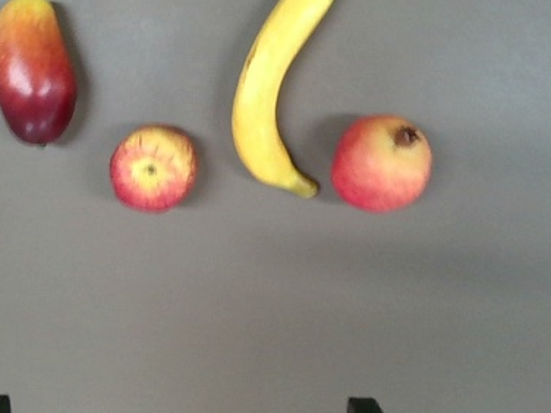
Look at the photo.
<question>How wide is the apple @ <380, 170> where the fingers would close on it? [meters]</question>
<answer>0.074 m or so.</answer>
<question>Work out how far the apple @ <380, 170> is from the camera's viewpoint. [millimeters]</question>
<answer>Its depth is about 431 mm.</answer>
